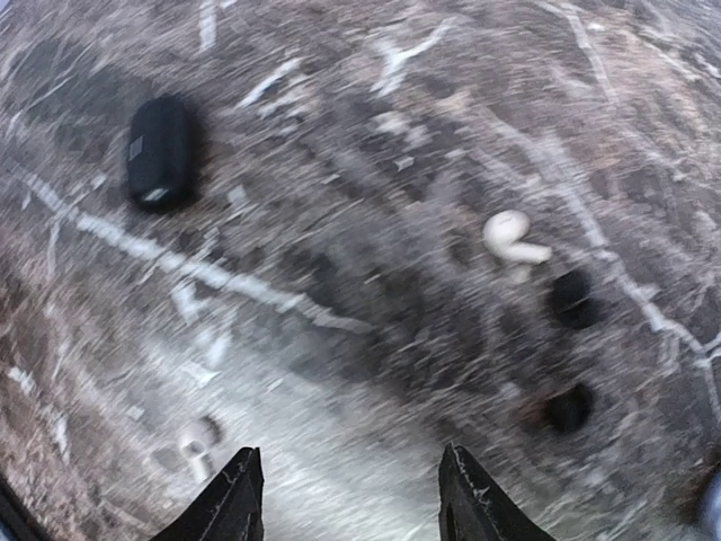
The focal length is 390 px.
What's the spatial distance between the point at (319,152) and the point at (426,363)?
(A) 2.7 inches (B) 4.3 inches
B
Find the distance between the point at (584,102) and the camera.
(A) 6.7 inches (B) 3.2 inches
A
How far away does the point at (314,319) sit from the point where this was shot?
(A) 4.0 inches (B) 10.8 inches (C) 6.6 inches
C
